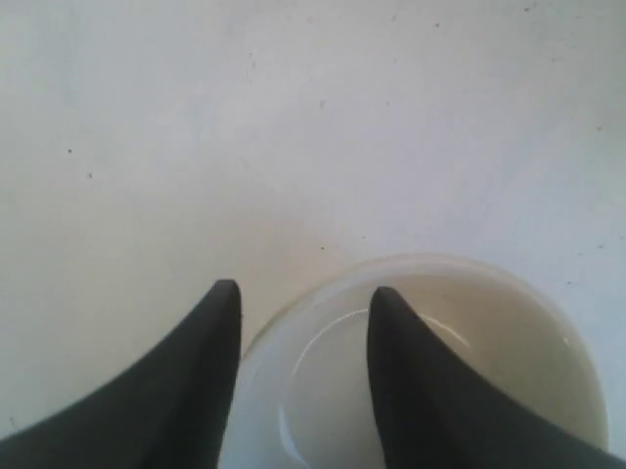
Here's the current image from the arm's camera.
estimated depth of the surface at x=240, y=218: 0.193 metres
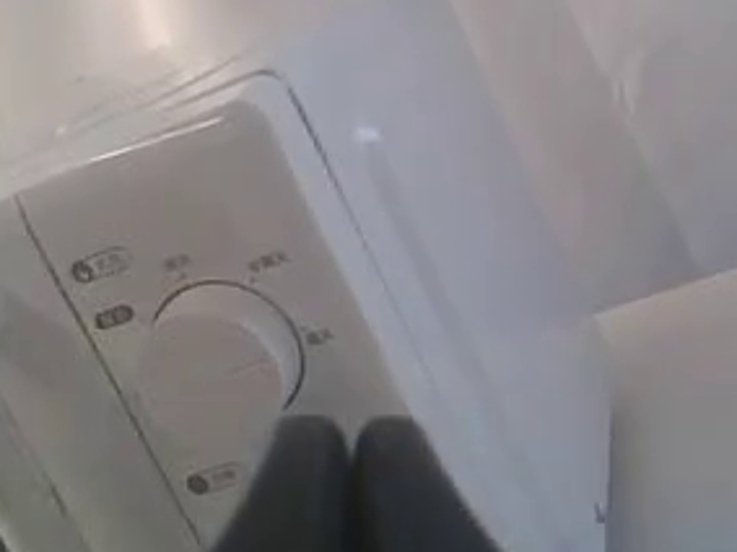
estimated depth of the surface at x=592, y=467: 0.555 metres
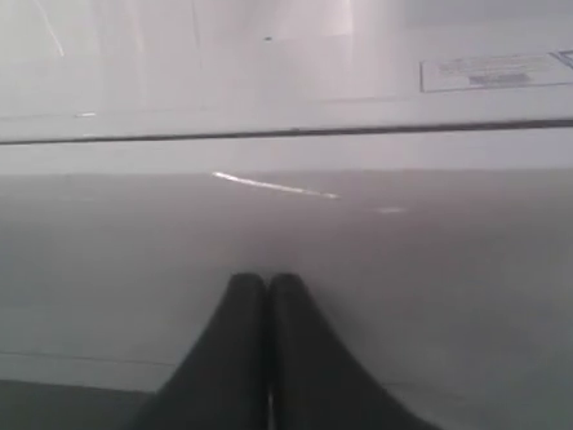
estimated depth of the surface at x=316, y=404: 0.079 metres
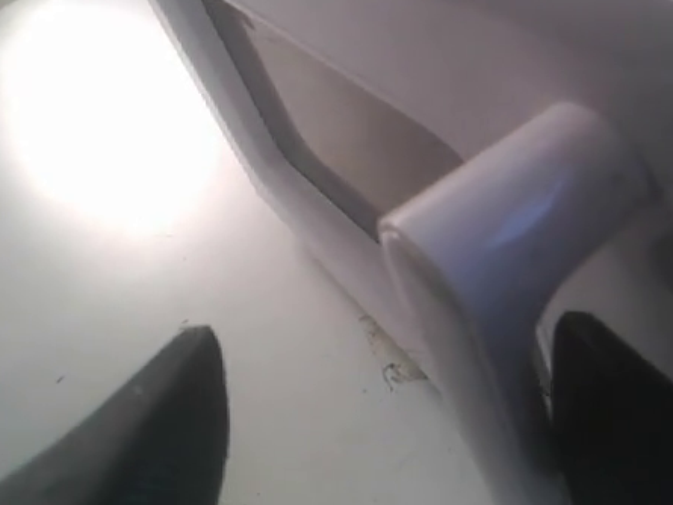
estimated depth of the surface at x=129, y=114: 0.605 metres
